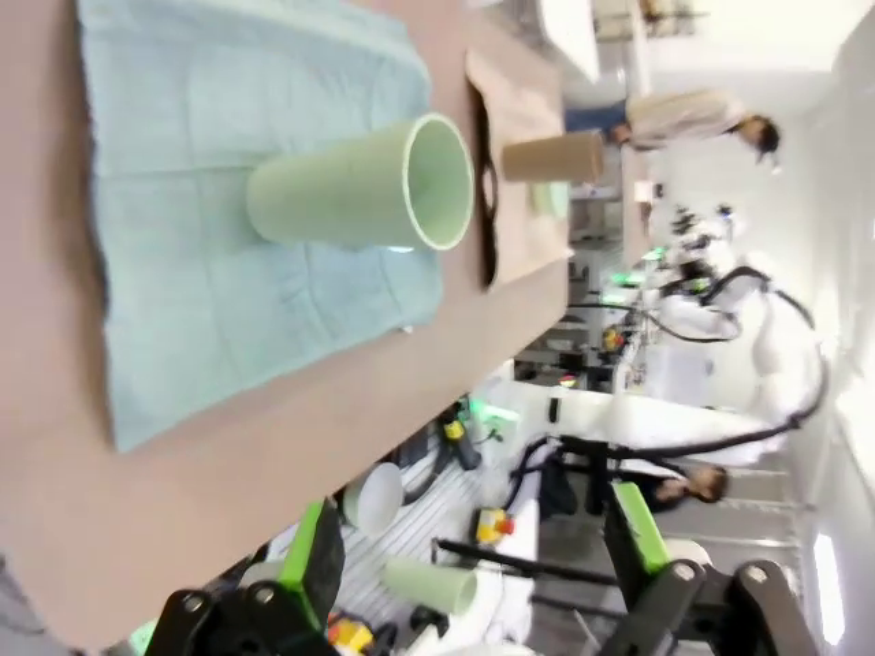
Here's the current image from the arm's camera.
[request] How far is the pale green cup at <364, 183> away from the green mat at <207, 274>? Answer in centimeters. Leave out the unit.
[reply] 14.1
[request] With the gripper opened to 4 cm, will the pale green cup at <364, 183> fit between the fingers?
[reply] Nope
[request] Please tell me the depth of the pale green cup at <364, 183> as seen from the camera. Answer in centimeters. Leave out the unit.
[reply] 28.7
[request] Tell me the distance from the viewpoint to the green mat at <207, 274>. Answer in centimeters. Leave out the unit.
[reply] 33.5
